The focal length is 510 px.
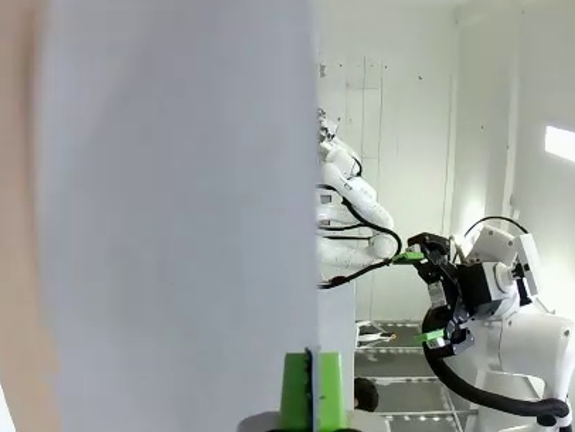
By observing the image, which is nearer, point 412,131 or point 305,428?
point 305,428

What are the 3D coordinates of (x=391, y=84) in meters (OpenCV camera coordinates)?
(1.063, -1.344, 5.036)

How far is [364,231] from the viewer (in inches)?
95.20

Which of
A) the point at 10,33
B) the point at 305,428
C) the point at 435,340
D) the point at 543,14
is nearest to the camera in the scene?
the point at 305,428

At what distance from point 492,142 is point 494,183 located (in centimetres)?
36.4

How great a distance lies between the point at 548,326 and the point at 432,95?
474.1cm

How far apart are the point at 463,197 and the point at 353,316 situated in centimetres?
302.1

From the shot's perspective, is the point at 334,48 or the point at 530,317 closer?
the point at 530,317

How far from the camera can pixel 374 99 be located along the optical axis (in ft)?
16.718

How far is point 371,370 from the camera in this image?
5.429 metres

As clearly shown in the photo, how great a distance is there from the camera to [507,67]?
3.788 meters

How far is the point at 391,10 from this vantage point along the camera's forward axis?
4783 mm

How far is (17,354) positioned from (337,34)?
499.0cm

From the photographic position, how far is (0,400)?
319 millimetres

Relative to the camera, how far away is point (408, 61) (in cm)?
494.8

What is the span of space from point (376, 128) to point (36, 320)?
5.039 meters

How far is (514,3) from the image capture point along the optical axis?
3562 mm

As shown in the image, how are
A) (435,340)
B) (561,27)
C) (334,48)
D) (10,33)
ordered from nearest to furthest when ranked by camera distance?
(10,33) < (435,340) < (561,27) < (334,48)

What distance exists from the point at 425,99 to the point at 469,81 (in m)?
0.527

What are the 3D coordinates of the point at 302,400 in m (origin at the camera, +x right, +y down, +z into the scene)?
(0.003, 0.042, 0.112)

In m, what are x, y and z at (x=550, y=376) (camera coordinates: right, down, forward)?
(0.375, 0.228, 0.640)

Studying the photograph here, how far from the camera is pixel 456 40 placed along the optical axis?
190.47 inches

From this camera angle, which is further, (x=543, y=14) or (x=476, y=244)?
(x=543, y=14)
